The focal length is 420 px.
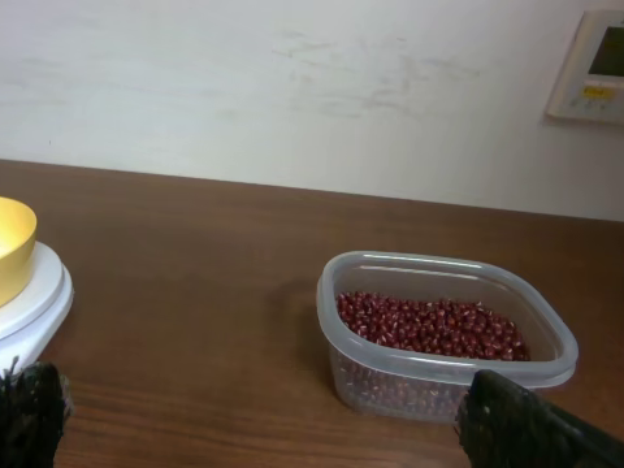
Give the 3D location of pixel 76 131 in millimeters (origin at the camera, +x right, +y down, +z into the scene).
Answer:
(-341, -148, 576)

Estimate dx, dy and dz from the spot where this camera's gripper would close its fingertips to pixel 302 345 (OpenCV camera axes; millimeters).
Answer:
(2, 56, 251)

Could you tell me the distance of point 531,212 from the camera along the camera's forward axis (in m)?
0.66

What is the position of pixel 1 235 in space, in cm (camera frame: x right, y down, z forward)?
(-25.3, 0.2, 31.8)

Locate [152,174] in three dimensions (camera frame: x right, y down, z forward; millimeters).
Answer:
(-237, -88, 606)

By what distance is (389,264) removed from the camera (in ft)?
1.12

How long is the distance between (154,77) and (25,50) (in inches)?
6.83

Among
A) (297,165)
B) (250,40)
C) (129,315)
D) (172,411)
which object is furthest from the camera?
(297,165)

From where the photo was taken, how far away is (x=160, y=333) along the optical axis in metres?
0.33

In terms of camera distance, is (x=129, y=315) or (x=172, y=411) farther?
(x=129, y=315)

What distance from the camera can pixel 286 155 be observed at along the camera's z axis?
1.987 feet

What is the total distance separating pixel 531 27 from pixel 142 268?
53.1 cm

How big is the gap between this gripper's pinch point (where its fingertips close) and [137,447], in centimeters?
20.5

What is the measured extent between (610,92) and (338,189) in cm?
35.6

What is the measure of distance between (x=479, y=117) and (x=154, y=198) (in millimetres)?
447

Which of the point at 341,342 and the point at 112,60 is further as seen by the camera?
the point at 112,60

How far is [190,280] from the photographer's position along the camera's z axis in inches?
15.72

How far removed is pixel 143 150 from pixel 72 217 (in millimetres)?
164

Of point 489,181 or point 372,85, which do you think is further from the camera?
point 489,181

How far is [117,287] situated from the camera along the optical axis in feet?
1.23

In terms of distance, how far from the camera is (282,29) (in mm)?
523

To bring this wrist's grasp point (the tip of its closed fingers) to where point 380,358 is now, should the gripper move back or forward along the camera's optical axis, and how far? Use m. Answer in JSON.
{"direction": "forward", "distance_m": 0.153}

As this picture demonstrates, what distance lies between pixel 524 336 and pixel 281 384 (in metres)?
0.18

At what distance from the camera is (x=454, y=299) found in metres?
0.35

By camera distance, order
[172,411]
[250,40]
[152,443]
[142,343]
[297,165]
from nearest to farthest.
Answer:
[152,443] → [172,411] → [142,343] → [250,40] → [297,165]

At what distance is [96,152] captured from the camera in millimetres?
593

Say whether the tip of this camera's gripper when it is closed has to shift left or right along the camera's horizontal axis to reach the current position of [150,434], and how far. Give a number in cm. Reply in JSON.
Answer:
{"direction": "left", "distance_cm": 9.2}
